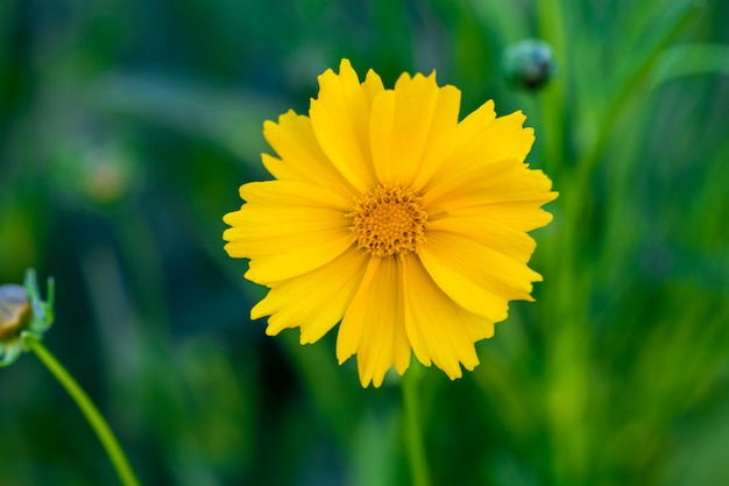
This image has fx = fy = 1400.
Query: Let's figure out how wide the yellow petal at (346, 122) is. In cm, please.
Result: 0.9 cm
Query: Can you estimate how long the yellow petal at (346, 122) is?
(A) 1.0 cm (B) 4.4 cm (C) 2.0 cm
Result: (C)
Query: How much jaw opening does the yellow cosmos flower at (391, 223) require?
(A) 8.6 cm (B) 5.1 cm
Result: (B)
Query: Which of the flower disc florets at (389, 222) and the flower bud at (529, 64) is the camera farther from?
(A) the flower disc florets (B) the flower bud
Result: (B)
